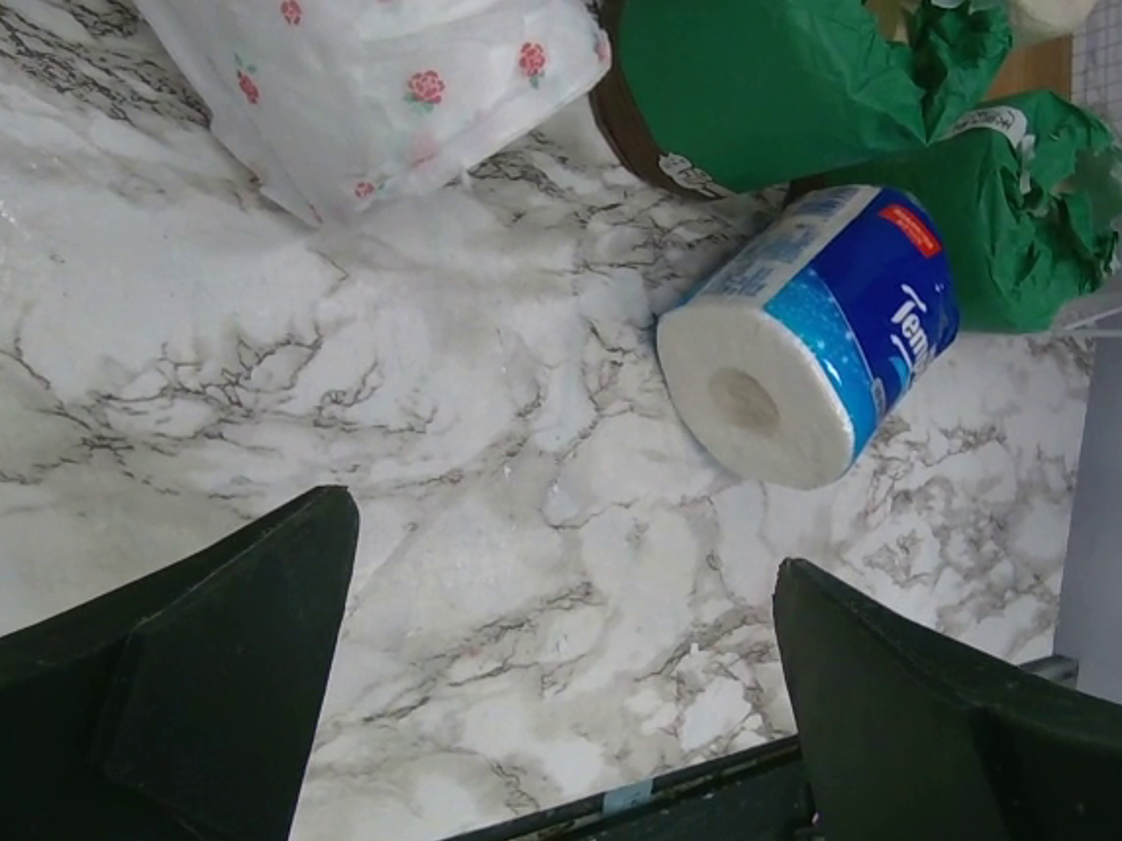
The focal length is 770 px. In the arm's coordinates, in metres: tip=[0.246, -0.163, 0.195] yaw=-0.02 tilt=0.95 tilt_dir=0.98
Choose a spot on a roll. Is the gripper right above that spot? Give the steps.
Roll: at (797, 347)
Where the gripper would land: (284, 484)
Error right in the picture: about 0.179 m
Error up in the picture: about 0.051 m
Picture right, in the arm's axes = (cos(yaw), sin(yaw)) = (cos(-0.02), sin(-0.02)) = (1.000, -0.020)
Picture up, in the arm's axes = (-sin(yaw), cos(yaw)) = (0.020, 1.000)
Move = error right * picture right + error up * picture up = 0.179 * (1.000, -0.020) + 0.051 * (0.020, 1.000) = (0.180, 0.047) m
Goal = tip + move = (0.246, -0.163) + (0.180, 0.047) = (0.426, -0.116) m
Distance to move = sqrt(0.180^2 + 0.047^2) = 0.186 m
Lined up (within 0.02 m)? 0.186 >= 0.02, so no
